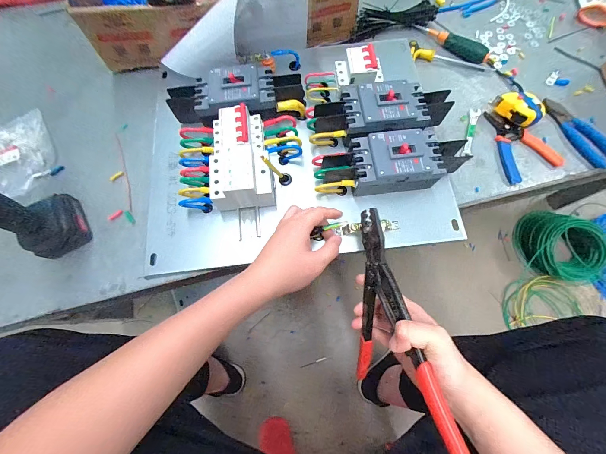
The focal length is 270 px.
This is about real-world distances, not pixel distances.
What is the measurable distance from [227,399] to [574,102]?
1.043 metres

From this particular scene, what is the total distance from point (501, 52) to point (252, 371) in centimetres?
97.5

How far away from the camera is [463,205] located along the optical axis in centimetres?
45.7

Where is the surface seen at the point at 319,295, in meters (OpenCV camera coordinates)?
(0.048, 0.202, 0.794)

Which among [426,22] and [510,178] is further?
[426,22]

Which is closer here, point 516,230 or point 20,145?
point 20,145

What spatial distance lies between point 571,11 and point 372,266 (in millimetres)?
808

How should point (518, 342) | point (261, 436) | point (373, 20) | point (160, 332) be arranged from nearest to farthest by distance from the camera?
point (160, 332), point (518, 342), point (373, 20), point (261, 436)

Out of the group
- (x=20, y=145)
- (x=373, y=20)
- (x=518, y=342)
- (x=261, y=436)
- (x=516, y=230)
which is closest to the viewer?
(x=518, y=342)

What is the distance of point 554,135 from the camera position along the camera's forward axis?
505 millimetres

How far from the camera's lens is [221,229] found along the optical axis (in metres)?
0.423

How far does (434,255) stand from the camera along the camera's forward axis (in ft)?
2.900

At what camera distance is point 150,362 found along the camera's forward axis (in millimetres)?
249

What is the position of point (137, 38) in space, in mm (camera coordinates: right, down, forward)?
(-300, -343, 489)

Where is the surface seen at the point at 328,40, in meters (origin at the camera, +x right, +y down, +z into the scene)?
(0.054, -0.393, 0.567)

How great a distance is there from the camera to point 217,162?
15.88 inches

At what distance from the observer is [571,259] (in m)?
0.837

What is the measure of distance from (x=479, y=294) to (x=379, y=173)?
2.300 ft

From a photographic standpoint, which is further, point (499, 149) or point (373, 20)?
point (373, 20)

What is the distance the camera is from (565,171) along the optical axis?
1.570 feet

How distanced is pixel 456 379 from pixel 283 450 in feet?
2.051

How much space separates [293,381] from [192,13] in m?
0.874

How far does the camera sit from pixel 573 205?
91.7 centimetres
